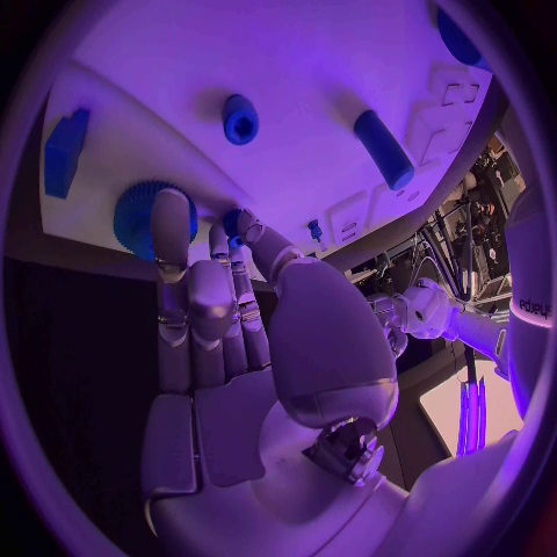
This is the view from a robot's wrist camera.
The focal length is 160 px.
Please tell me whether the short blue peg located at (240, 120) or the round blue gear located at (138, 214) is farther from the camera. the round blue gear
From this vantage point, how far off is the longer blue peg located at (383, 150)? 5.7 centimetres
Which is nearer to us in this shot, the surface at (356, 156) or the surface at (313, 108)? the surface at (313, 108)
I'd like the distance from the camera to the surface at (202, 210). 10.9 centimetres
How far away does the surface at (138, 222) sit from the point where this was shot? 7.0 centimetres
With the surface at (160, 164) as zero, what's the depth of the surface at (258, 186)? 4.3 centimetres
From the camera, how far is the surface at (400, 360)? 200.7 centimetres
